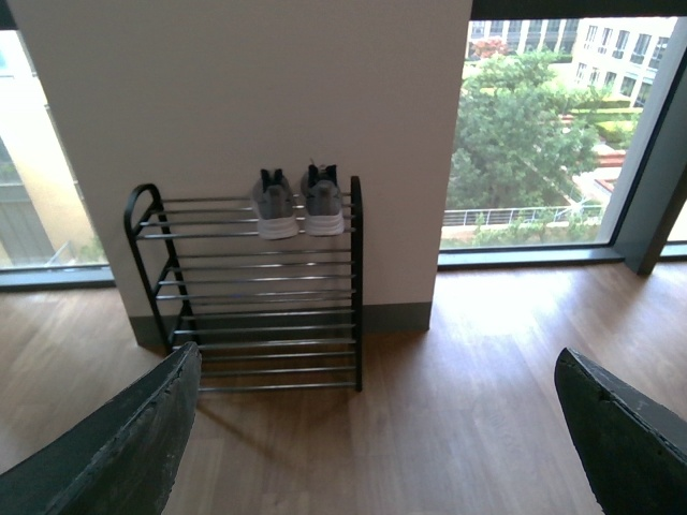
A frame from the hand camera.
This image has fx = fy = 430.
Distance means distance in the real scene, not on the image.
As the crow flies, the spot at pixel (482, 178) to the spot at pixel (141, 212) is 41.2 inches.
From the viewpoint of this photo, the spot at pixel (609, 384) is 3.3 inches away.
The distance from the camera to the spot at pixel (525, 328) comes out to 50.2 inches.
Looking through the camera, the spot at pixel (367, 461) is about 35.9 inches away.
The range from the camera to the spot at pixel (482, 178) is 56.1 inches.
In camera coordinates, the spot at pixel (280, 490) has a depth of 33.9 inches.
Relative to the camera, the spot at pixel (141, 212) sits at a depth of 36.6 inches.
